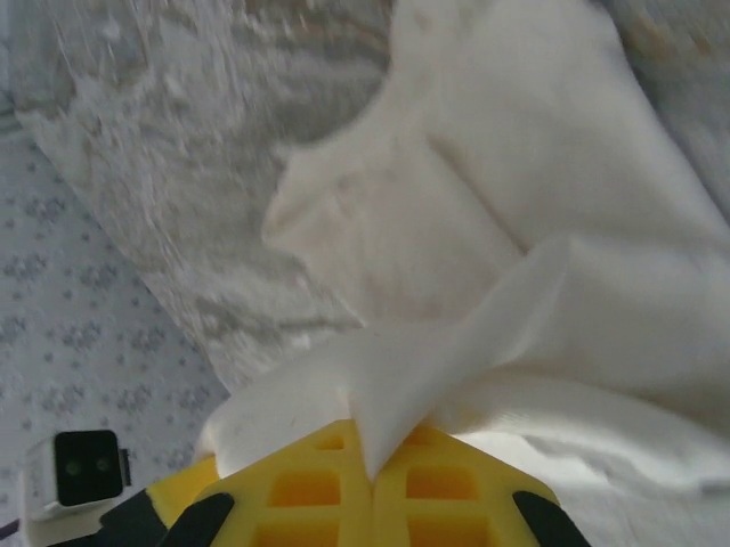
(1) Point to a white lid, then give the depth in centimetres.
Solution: not in the image
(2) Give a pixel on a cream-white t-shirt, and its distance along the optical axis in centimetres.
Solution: (513,228), 20.7cm
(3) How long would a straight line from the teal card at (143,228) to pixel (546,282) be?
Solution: no teal card in view
